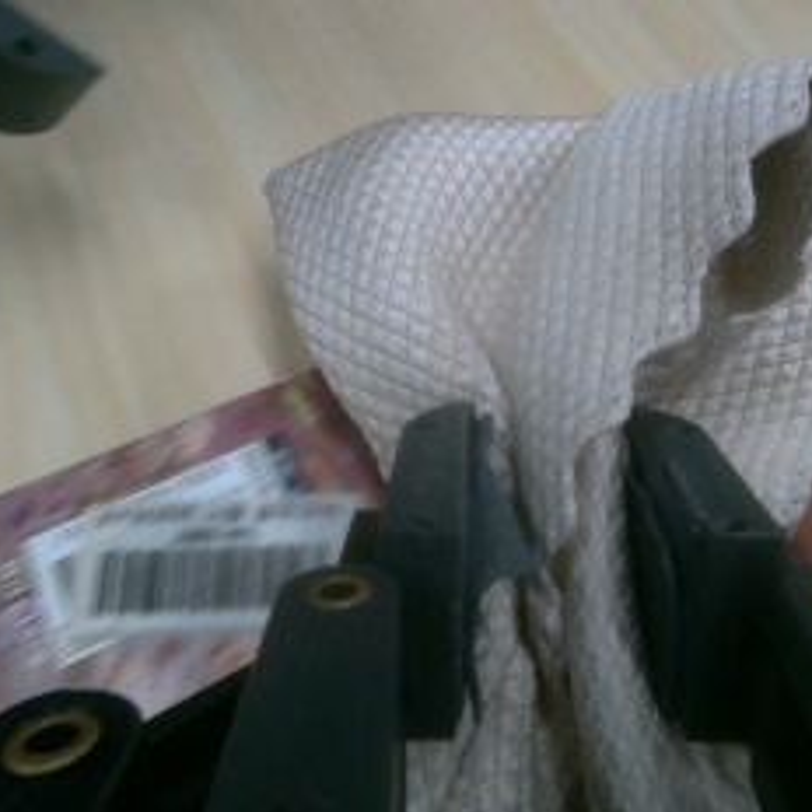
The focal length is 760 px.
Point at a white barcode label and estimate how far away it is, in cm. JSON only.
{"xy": [194, 558], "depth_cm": 10.8}
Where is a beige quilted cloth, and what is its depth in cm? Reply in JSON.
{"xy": [575, 281], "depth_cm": 8.9}
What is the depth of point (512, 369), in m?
0.09
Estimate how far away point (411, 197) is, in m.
0.10
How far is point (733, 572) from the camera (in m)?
0.07
